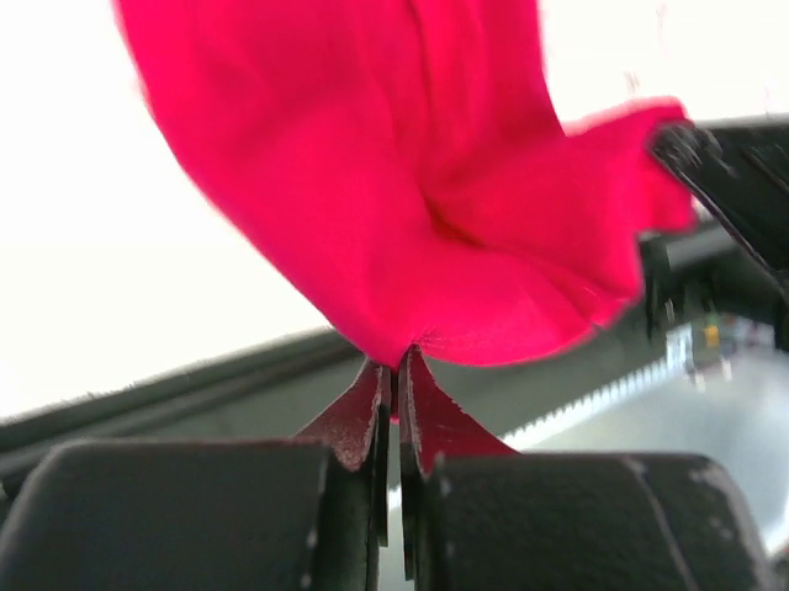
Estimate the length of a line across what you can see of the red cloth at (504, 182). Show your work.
Actual span ~ 22.0 cm
Edges: (196, 182), (676, 182)
Span in pixels = 676 - 196 = 480 px
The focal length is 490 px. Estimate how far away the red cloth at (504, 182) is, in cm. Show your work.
Distance from the camera = focal length * actual span / span in pixels = 490 * 22.0 / 480 = 22.5 cm
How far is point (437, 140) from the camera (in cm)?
26.2
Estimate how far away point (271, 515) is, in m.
0.031
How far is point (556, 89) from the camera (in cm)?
31.6
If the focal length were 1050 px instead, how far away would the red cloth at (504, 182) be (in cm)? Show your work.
Distance from the camera = focal length * actual span / span in pixels = 1050 * 22.0 / 480 = 48.1 cm
